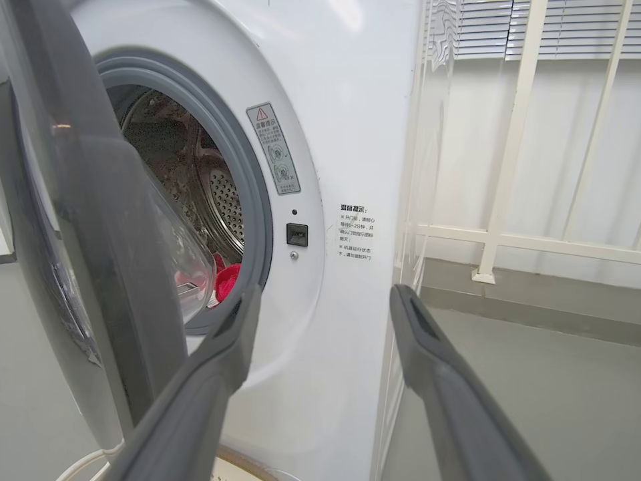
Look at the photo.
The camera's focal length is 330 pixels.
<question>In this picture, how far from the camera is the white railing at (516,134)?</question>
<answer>108.0 cm</answer>
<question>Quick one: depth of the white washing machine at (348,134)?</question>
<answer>26.5 cm</answer>
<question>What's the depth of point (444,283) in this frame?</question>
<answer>117.0 cm</answer>
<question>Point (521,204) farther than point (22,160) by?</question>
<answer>79.2 cm</answer>
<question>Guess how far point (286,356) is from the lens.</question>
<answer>36.3 cm</answer>
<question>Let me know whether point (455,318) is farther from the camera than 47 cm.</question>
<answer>yes</answer>
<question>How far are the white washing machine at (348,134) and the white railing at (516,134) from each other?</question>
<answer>104.7 cm</answer>
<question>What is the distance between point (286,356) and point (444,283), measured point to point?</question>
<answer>93.9 cm</answer>
